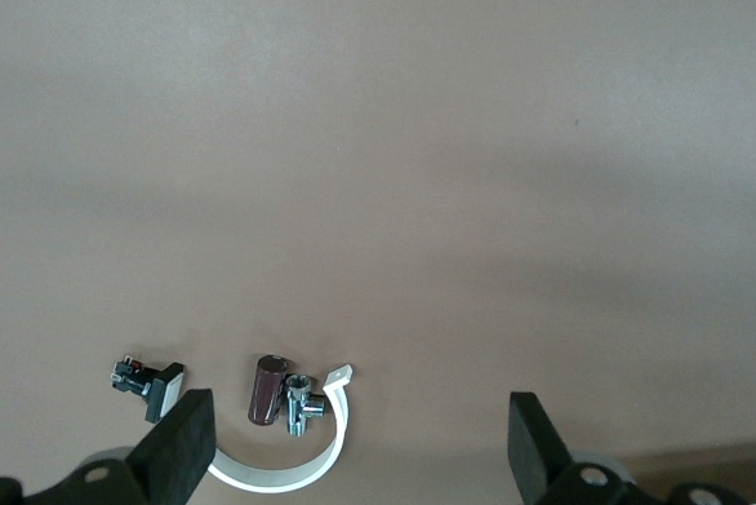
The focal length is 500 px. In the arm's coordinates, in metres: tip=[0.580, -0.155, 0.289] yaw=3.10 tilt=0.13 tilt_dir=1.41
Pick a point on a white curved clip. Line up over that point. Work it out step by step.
White curved clip: pixel (252, 479)
Going straight down, the gripper lands at: (386, 226)
Gap right in the picture ≈ -0.142 m
Gap up in the picture ≈ -0.264 m
Picture right, in the arm's axes = (cos(yaw), sin(yaw)) = (cos(3.10), sin(3.10)) = (-0.999, 0.042)
Picture up, in the arm's axes = (-sin(yaw), cos(yaw)) = (-0.042, -0.999)
Move = gap right × picture right + gap up × picture up = -0.142 × (-0.999, 0.042) + (-0.264) × (-0.042, -0.999) = (0.153, 0.258) m
Target = tip + move = (0.580, -0.155) + (0.153, 0.258) = (0.733, 0.103) m
Distance to move = √(0.153² + 0.258²) = 0.300 m
Lined up before moving (within 0.02 m)? 0.300 ≥ 0.02, so no
